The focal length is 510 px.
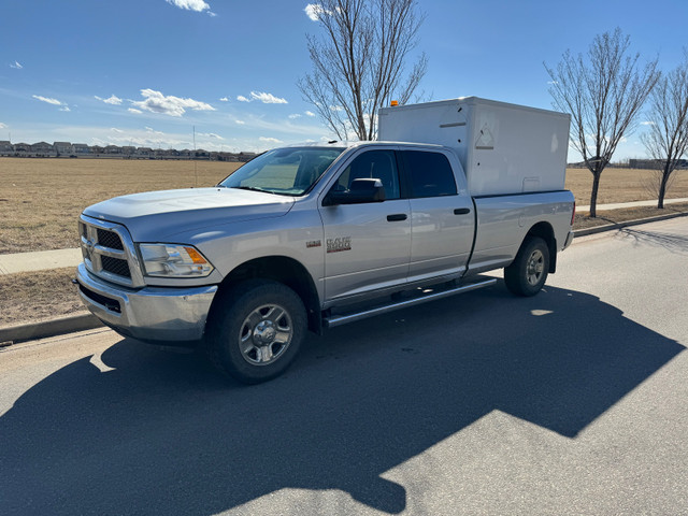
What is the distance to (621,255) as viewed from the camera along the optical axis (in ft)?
34.0

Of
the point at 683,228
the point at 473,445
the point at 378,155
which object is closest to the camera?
the point at 473,445

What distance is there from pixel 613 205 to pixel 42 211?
67.7 ft

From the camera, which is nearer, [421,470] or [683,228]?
[421,470]

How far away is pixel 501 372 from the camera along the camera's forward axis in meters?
4.45

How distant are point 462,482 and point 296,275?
2177 mm

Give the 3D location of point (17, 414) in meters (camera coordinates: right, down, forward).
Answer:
(-2.30, 1.10, 3.60)

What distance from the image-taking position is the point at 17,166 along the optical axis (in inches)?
2228

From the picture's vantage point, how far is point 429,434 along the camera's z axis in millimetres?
3406

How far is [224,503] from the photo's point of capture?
2688 mm

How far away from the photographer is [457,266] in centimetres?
581

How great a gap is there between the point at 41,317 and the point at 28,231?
21.0ft

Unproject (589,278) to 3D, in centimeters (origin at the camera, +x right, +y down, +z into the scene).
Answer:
(397, 34, 824)

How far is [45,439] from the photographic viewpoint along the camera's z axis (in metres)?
3.29

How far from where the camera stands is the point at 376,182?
14.2 ft

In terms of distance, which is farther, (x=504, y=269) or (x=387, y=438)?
(x=504, y=269)

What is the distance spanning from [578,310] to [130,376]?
525 centimetres

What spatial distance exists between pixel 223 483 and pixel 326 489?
1.91 ft

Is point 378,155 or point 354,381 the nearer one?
point 354,381

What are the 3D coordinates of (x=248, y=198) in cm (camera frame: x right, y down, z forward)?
(-80, -50, 430)

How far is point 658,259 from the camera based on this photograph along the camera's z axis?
9.90 metres

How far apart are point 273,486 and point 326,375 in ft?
5.10

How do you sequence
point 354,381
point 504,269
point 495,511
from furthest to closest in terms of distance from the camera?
point 504,269
point 354,381
point 495,511
